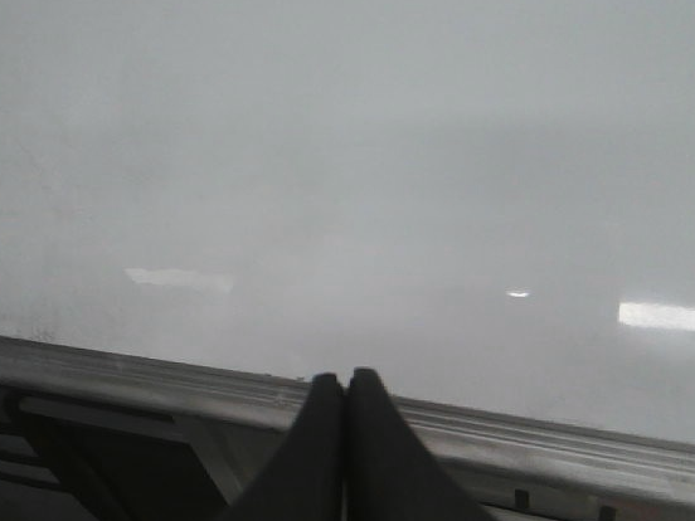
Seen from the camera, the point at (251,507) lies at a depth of 7 cm.
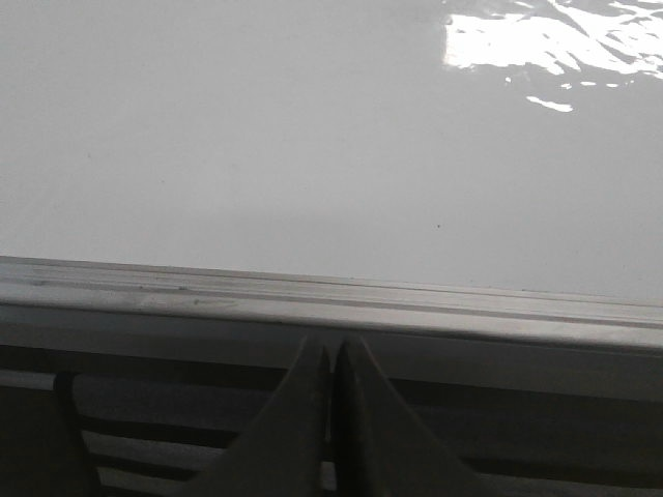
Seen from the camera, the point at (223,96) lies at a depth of 22 cm.
